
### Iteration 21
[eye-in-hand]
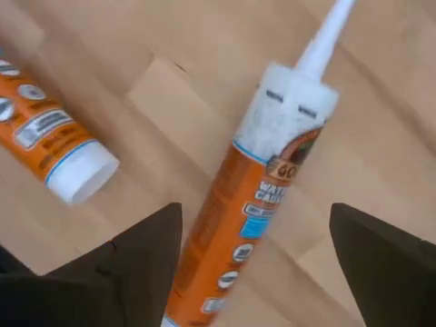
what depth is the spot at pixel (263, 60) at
Roughly 0.21 m.
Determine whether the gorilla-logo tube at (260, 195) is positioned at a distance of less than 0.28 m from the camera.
Yes.

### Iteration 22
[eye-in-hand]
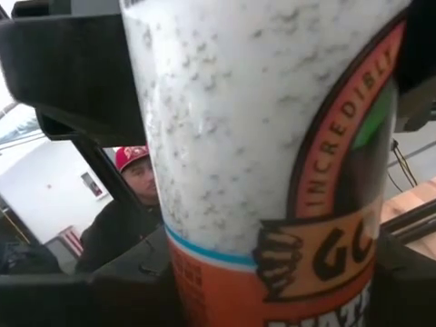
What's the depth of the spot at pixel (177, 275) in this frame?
Roughly 0.07 m.
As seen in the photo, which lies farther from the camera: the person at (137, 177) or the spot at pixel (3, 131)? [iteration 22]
The spot at pixel (3, 131).
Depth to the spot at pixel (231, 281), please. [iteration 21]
Roughly 0.21 m.

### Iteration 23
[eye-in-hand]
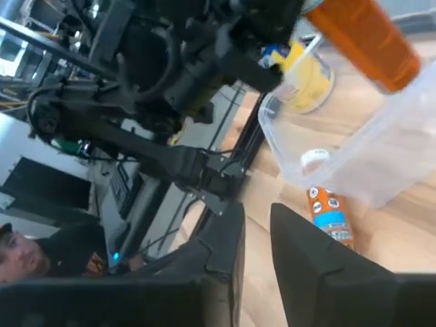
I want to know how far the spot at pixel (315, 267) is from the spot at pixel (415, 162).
Roughly 0.33 m.
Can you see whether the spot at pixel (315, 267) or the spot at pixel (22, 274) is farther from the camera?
The spot at pixel (22, 274).
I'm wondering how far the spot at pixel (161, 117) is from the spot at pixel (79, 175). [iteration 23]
Roughly 5.55 m.

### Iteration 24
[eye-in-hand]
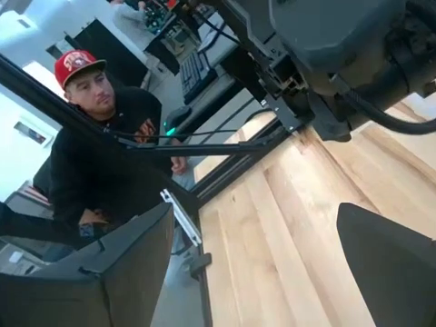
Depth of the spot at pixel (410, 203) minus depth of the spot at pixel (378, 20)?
Roughly 0.25 m.
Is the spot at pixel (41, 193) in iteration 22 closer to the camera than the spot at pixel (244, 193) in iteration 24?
No.
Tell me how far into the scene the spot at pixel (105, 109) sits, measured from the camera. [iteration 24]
Roughly 1.10 m.
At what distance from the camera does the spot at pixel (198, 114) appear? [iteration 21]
Roughly 0.23 m.
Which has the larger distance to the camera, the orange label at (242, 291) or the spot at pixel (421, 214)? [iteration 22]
The spot at pixel (421, 214).
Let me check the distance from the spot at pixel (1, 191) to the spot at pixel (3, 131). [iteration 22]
Roughly 0.74 m.
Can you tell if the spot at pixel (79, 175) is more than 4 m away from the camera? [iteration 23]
Yes.
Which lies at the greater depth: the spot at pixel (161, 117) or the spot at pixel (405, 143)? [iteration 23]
The spot at pixel (161, 117).
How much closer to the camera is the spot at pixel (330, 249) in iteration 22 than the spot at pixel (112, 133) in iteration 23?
0.49 m.
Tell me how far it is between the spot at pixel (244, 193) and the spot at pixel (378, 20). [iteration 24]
Roughly 0.53 m.
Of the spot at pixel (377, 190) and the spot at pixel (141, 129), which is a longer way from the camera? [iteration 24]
The spot at pixel (141, 129).
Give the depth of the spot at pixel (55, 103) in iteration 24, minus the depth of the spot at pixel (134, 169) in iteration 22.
-0.65 m.
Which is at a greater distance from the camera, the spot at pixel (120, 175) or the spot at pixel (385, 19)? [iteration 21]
The spot at pixel (120, 175).
